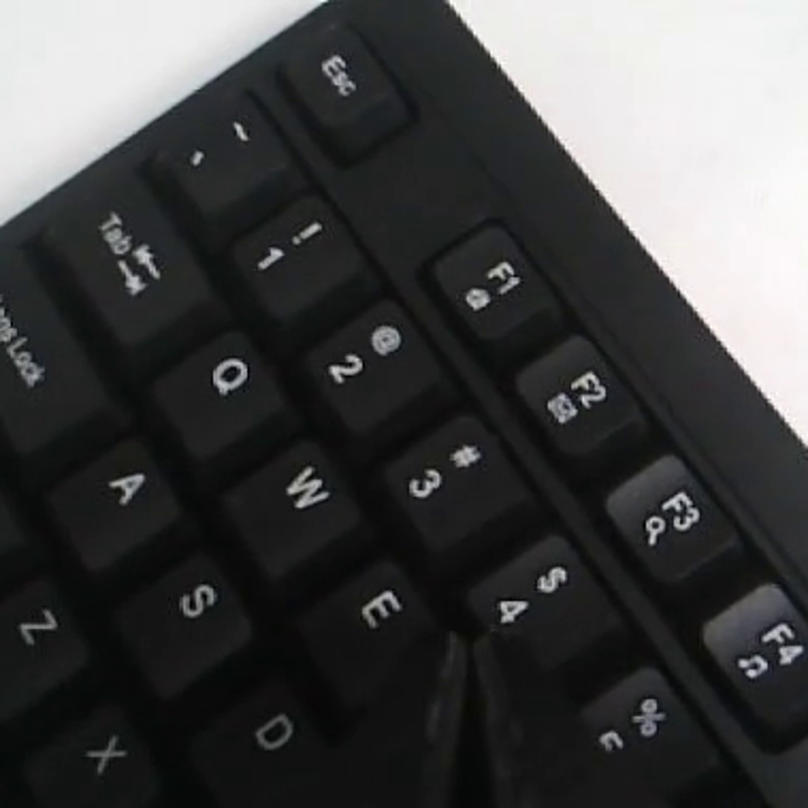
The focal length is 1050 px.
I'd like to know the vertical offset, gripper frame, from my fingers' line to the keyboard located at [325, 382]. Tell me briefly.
It's 3.6 centimetres up.
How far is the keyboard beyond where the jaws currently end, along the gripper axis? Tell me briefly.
3.3 centimetres along the approach axis.
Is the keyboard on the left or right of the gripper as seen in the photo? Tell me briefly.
I'm going with left.
